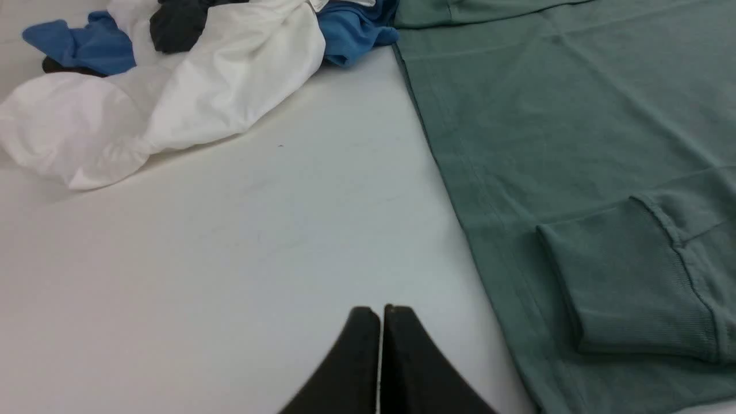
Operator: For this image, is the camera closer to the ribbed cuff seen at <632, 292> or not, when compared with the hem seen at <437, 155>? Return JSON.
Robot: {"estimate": true}
